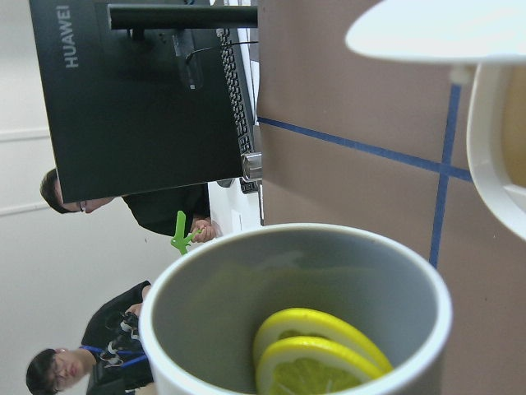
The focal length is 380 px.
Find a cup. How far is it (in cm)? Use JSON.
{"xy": [207, 304], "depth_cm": 14.4}
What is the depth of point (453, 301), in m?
0.379
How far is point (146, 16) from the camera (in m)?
0.631
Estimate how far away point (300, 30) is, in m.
0.536
